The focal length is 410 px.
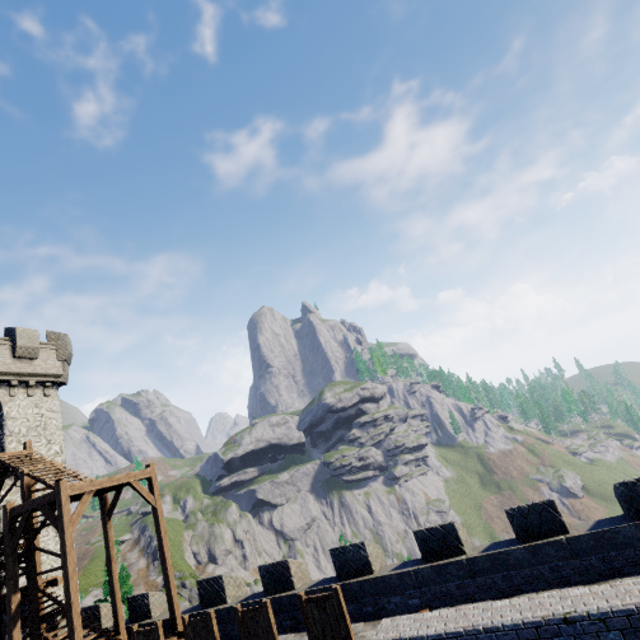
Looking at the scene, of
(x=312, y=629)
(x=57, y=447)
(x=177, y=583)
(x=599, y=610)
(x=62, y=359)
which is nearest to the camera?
(x=599, y=610)

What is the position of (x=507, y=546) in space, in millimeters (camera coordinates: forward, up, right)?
(12416, -6432, 5234)

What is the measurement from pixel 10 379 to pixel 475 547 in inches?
954

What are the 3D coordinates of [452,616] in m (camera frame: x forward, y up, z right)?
(9.32, -6.36, 2.77)

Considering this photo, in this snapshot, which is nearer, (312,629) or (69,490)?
(312,629)

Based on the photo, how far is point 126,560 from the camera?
69.2 metres

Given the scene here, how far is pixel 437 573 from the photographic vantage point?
12711 mm

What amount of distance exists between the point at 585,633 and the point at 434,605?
5.54 m

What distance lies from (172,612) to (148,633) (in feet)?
10.6

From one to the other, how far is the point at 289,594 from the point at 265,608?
13.0 ft

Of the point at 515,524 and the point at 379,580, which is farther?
the point at 379,580

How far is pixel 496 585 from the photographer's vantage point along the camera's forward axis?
1214 centimetres

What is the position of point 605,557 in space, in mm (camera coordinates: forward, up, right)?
(11404, -6078, 7221)

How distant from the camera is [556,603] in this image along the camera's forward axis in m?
8.57

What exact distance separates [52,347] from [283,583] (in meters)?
20.2

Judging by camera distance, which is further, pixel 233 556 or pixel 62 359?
pixel 233 556

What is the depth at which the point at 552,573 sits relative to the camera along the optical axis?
11.7m

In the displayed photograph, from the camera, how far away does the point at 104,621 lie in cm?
1765

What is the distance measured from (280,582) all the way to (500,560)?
24.3 feet

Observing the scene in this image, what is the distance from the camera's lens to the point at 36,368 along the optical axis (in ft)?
76.7

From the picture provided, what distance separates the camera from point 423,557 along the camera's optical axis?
43.3ft

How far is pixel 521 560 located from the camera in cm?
1202

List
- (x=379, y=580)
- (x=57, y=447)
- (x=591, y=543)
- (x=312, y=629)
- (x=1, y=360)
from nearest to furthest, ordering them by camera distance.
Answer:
1. (x=312, y=629)
2. (x=591, y=543)
3. (x=379, y=580)
4. (x=1, y=360)
5. (x=57, y=447)
